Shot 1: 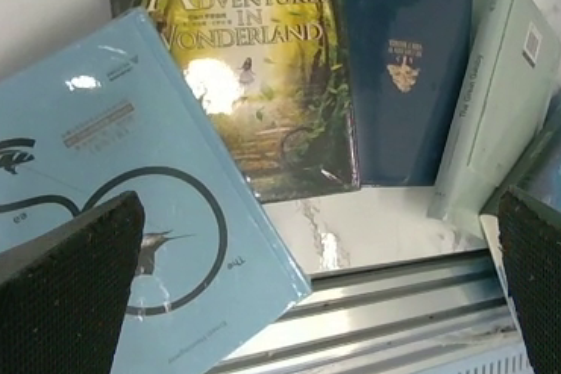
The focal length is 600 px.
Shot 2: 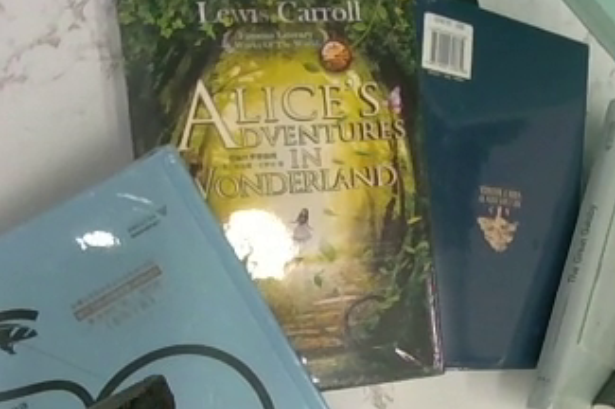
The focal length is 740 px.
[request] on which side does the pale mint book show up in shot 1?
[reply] left
